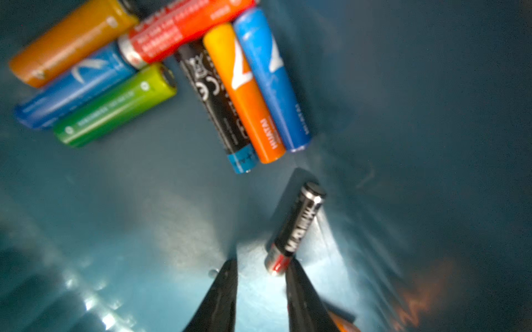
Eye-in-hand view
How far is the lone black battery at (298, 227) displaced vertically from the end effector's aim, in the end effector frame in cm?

2.9 centimeters up

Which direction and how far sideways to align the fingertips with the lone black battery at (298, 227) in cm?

1.5 centimeters to the right

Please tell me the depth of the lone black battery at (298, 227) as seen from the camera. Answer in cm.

around 8.1 centimeters

